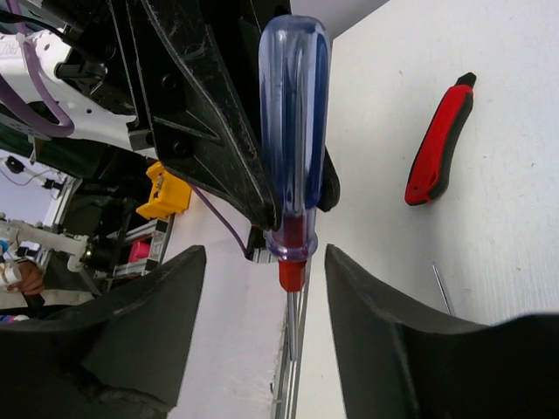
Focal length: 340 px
If the arm jogs its gripper a bit to the left in the camera image, does that move it toward or away from the handle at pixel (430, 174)?
(a) away from (b) toward
a
If the camera rolled a half turn around its lens axis, which side of the image would the handle be on, left or right?
(a) right (b) left
b
